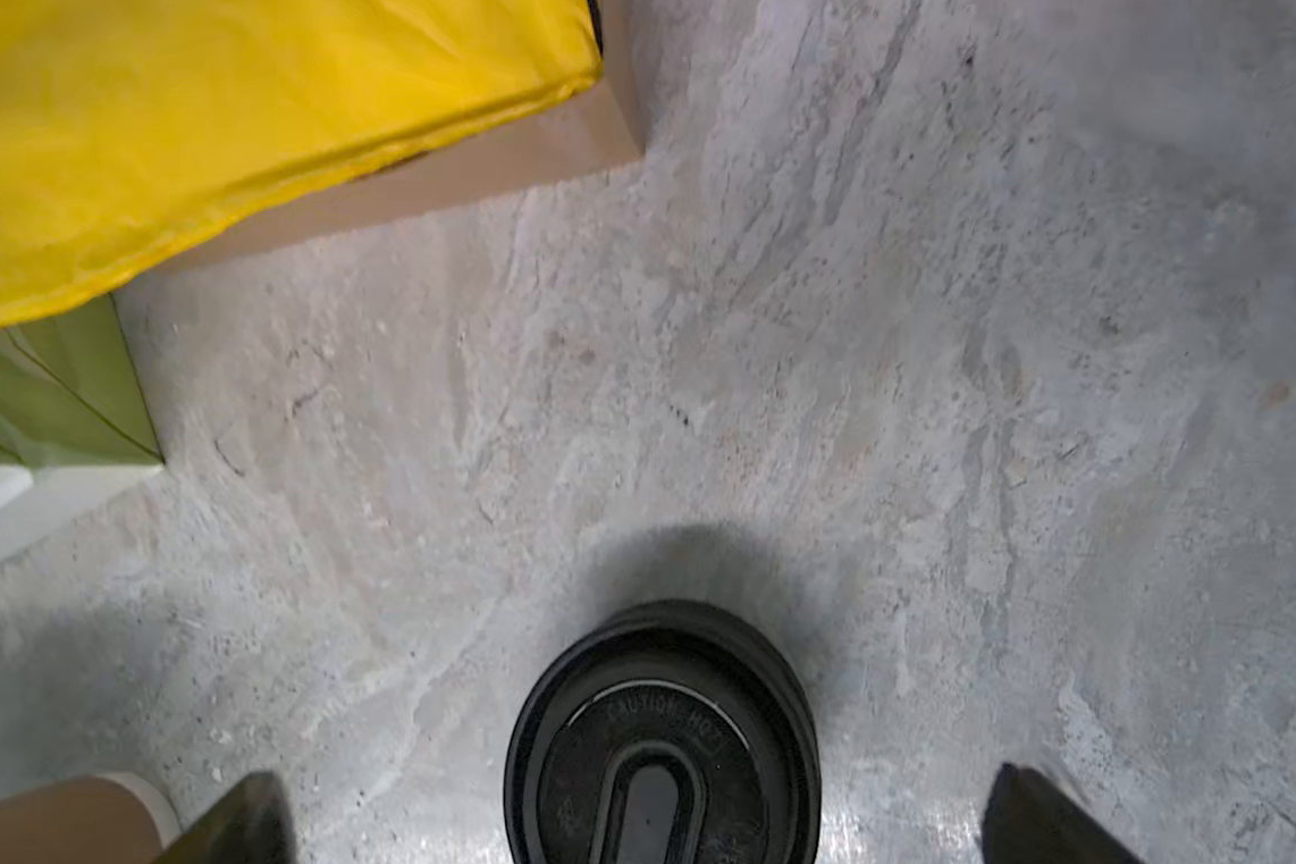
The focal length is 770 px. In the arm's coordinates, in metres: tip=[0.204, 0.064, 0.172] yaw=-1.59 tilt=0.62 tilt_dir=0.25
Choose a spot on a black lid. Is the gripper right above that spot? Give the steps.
Black lid: pixel (661, 754)
Going straight down, the gripper lands at: (710, 619)
Error right in the image: about -0.012 m
Error up in the image: about -0.031 m
Image right, in the arm's axes = (cos(yaw), sin(yaw)) = (cos(-1.59), sin(-1.59)) = (-0.019, -1.000)
Image up, in the arm's axes = (-sin(yaw), cos(yaw)) = (1.000, -0.019)
Move = error right * image right + error up * image up = -0.012 * (-0.019, -1.000) + (-0.031) * (1.000, -0.019) = (-0.031, 0.013) m
Target = tip + move = (0.204, 0.064) + (-0.031, 0.013) = (0.173, 0.077) m
Distance to move = sqrt((-0.031)^2 + 0.013^2) = 0.034 m
Lined up (within 0.02 m)? 0.034 >= 0.02, so no
